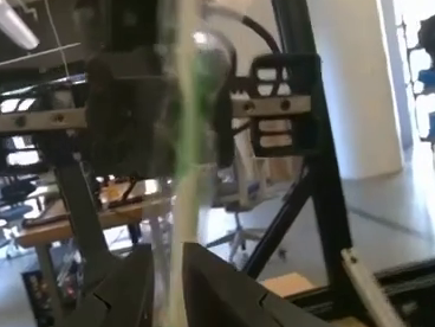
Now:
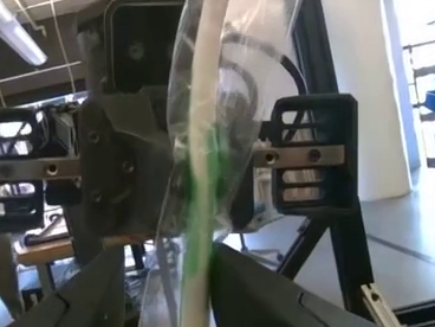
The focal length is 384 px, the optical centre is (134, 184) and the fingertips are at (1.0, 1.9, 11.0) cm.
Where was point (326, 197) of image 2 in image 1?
[296, 142]
